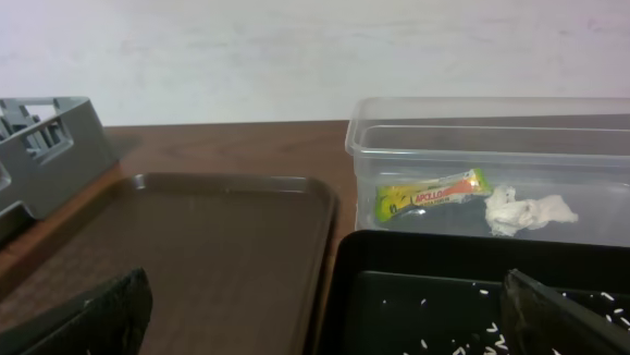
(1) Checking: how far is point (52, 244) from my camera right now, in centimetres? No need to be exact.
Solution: 39
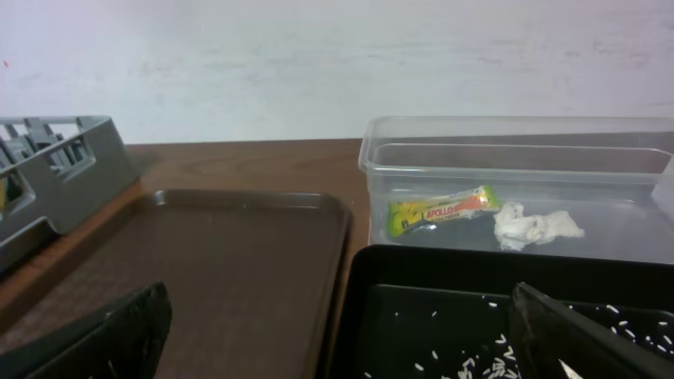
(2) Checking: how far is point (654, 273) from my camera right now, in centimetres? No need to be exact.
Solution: 26
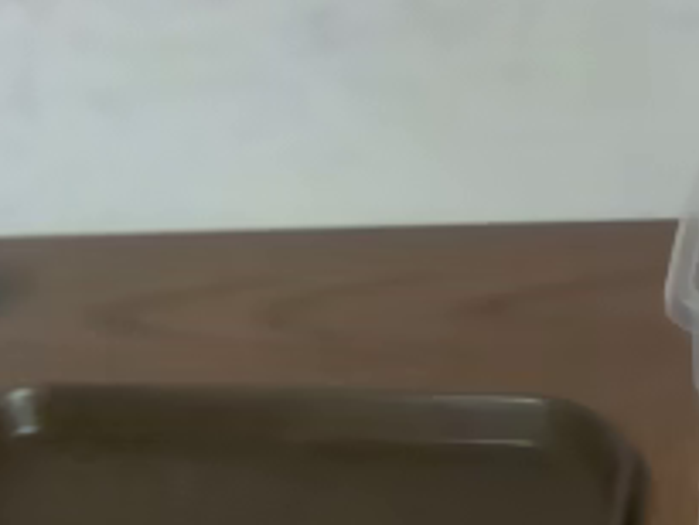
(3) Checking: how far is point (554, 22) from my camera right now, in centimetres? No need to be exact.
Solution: 57
